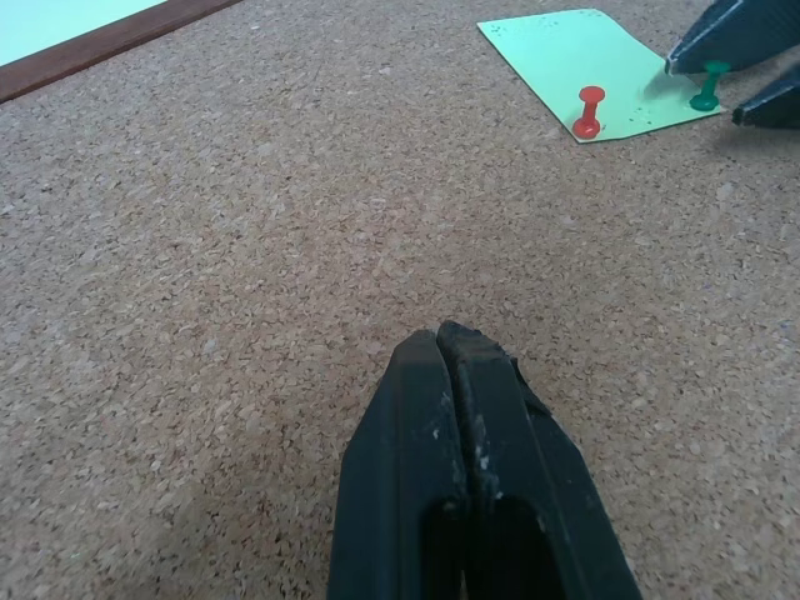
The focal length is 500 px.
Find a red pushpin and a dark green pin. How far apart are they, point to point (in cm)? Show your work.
Red pushpin: pixel (588, 125), depth ≈ 14.4 cm
Dark green pin: pixel (704, 103), depth ≈ 15.3 cm
Gap across the image ≈ 4.2 cm
Depth gap = 15.3 - 14.4 = 0.9 cm
Distance = sqrt(gap across the image^2 + depth gap^2) = sqrt(4.2^2 + 0.9^2) = 4.3 cm
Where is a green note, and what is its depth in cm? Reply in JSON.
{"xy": [563, 53], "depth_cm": 17.3}
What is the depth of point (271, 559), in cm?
8.4
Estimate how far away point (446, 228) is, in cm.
12.6
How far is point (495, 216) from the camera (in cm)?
12.8
